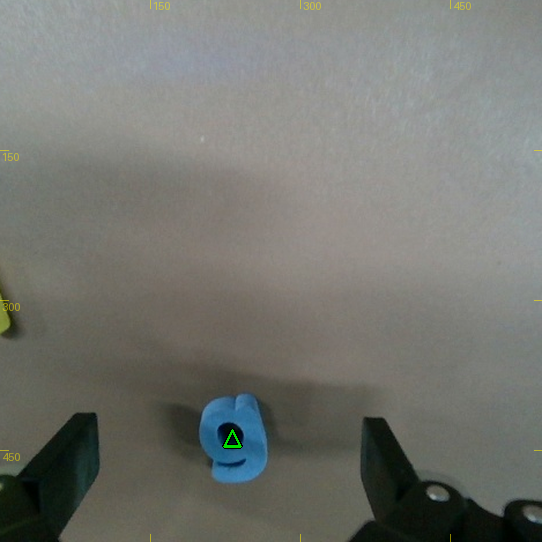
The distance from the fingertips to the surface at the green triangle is 0.5 cm.
